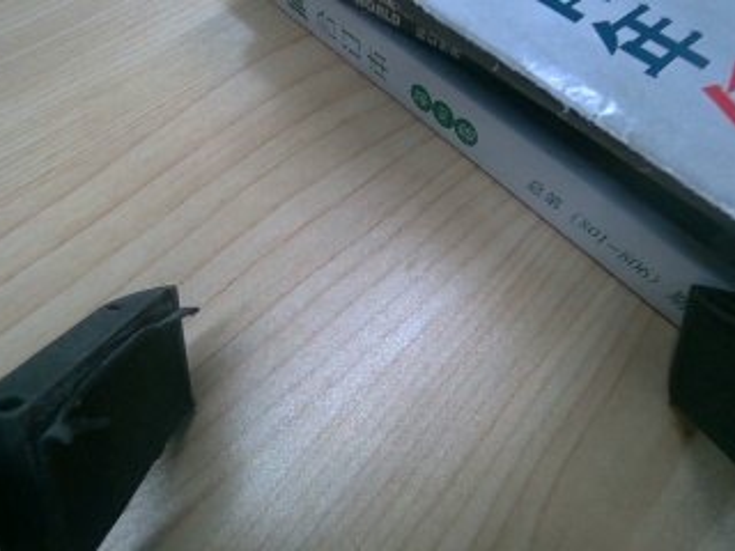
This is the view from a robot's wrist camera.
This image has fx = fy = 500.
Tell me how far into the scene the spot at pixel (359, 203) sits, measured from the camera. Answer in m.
0.116 metres
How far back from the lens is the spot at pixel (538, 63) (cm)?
7.9 centimetres
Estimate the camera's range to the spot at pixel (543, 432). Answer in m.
0.093 metres
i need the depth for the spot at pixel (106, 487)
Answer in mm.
65 millimetres
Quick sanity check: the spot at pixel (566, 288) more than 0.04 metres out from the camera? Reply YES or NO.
YES
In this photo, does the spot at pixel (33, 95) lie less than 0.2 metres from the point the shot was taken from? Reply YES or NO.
YES
